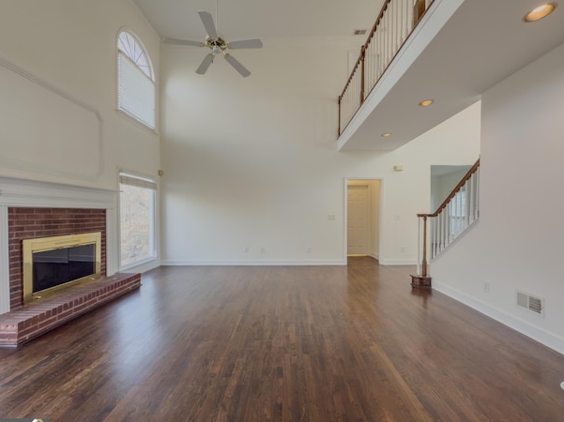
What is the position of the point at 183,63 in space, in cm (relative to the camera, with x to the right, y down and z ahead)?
(-223, -333, 618)

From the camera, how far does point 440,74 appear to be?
8.96 ft

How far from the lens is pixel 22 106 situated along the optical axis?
293 cm

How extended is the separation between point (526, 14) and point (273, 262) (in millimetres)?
5324

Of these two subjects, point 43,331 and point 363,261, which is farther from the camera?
point 363,261

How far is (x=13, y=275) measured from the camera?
9.14ft

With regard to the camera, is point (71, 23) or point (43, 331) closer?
point (43, 331)

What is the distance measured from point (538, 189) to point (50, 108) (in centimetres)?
535

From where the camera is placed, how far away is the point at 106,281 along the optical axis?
383 centimetres

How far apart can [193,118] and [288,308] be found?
4861 mm

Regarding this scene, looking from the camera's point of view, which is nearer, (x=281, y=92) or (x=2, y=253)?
(x=2, y=253)

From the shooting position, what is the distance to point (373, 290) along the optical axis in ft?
13.7

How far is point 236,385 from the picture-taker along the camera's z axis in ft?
6.02

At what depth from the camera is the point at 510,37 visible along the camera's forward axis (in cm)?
217

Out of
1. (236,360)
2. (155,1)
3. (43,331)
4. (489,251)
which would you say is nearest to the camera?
(236,360)

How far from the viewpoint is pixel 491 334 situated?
2639mm

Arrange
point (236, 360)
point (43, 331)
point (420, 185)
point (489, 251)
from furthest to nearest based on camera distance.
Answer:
point (420, 185) → point (489, 251) → point (43, 331) → point (236, 360)

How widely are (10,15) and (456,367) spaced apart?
528cm

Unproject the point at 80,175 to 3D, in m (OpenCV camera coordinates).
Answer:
(-2.78, -0.48, 3.75)

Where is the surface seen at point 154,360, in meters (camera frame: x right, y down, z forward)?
(-1.04, 1.22, 2.18)

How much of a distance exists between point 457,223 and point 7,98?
554cm

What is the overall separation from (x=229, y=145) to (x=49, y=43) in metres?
3.36

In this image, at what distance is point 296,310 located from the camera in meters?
3.29
